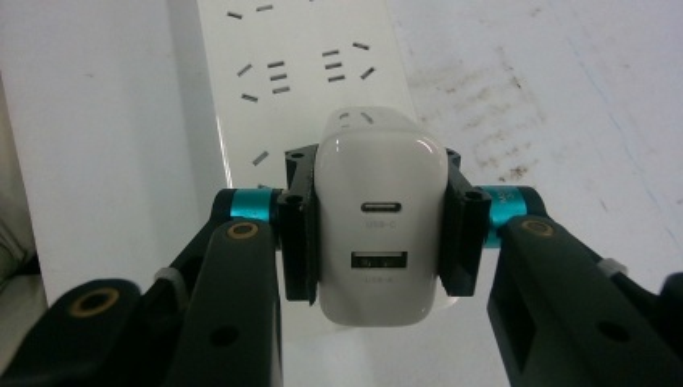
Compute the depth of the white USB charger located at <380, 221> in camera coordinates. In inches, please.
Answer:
3.5 inches
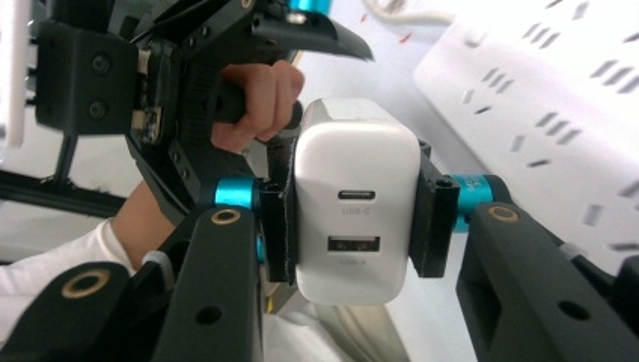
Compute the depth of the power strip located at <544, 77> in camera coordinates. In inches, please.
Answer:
5.6 inches
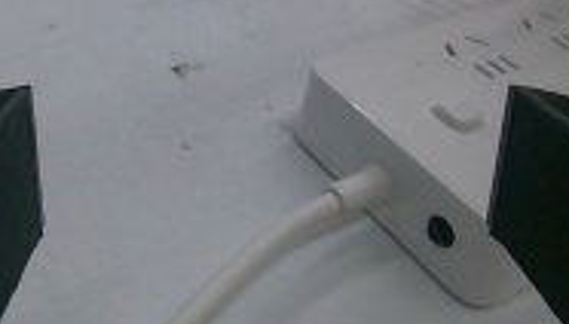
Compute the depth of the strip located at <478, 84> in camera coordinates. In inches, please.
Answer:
8.7 inches
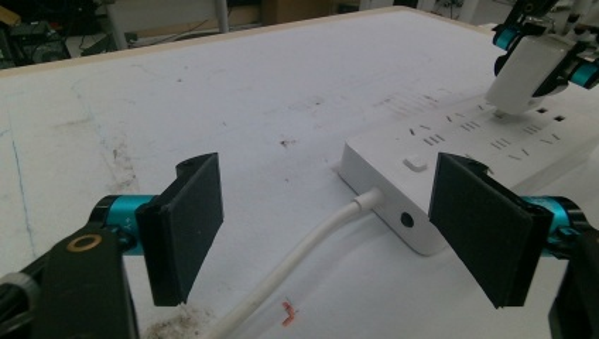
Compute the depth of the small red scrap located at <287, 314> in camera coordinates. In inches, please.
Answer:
5.8 inches
